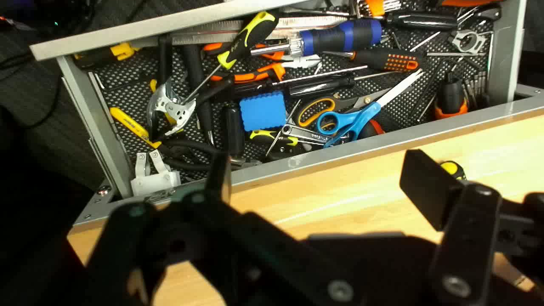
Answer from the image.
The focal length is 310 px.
farthest of the spot at x=400, y=86 and the spot at x=191, y=17: spot at x=400, y=86
farthest of the spot at x=14, y=114 and the spot at x=507, y=166: spot at x=14, y=114
depth reading for the spot at x=483, y=179 (centimeters): 46.6
the spot at x=243, y=146 distance from lens (centimeters): 48.6
lens-to-spot at x=359, y=13 distance (centimeters): 44.4
